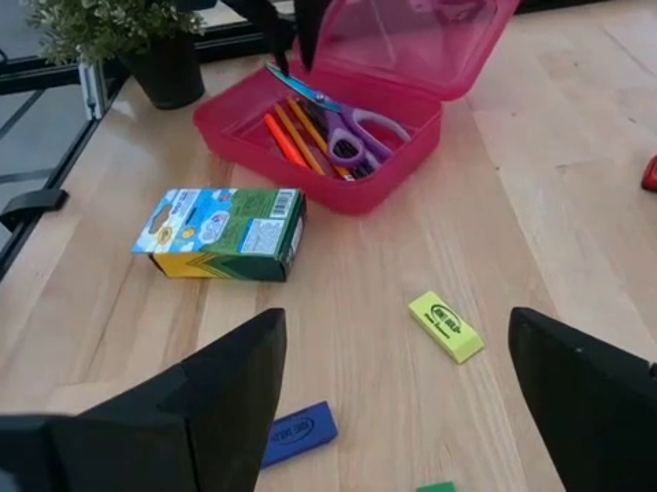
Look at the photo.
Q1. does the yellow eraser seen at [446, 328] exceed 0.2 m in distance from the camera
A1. Yes

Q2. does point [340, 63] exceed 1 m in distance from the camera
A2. No

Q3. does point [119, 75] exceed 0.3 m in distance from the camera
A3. Yes

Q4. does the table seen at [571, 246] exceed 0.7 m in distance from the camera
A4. No

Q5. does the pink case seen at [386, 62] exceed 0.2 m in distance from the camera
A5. Yes

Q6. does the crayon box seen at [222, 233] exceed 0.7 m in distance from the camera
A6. No

